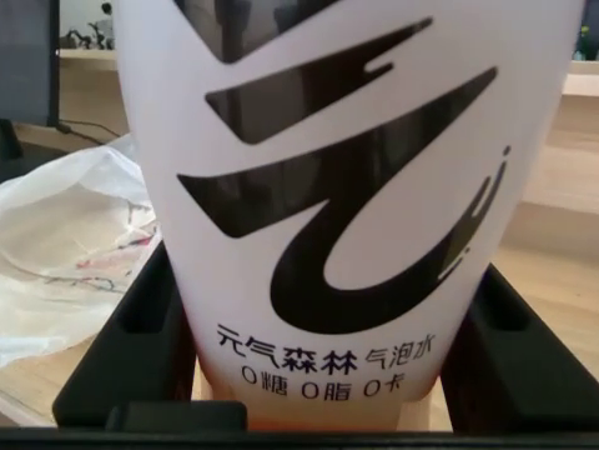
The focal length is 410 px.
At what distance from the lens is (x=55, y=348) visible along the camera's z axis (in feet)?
0.870

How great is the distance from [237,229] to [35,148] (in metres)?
0.869

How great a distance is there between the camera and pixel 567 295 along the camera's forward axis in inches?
14.65

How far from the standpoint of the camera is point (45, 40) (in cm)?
50.0

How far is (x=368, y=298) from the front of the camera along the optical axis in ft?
0.207

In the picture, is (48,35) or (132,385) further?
(48,35)

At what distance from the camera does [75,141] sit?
77.7 cm

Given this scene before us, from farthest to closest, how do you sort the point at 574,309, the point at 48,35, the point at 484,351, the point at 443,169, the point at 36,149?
the point at 36,149 > the point at 48,35 > the point at 574,309 > the point at 484,351 > the point at 443,169

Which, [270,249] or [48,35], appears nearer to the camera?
[270,249]

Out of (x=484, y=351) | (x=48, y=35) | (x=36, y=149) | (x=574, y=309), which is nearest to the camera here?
(x=484, y=351)

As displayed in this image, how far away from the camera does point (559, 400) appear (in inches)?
2.62

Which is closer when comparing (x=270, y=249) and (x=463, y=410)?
(x=270, y=249)

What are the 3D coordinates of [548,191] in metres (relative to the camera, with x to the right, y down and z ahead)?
(0.309, -0.041, 0.519)

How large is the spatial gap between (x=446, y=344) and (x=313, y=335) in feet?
0.096

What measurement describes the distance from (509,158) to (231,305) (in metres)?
0.047

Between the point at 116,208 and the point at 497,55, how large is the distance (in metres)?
0.541

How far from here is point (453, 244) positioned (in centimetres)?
6.2

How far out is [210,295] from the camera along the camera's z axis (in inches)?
2.72

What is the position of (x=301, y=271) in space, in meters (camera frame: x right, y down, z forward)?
(0.000, 0.007, 0.061)

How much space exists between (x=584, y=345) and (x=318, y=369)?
0.334m

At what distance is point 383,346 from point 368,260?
1.9 cm

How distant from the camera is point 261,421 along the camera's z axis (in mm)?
83

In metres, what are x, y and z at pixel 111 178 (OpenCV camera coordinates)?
(-0.246, -0.061, 0.518)
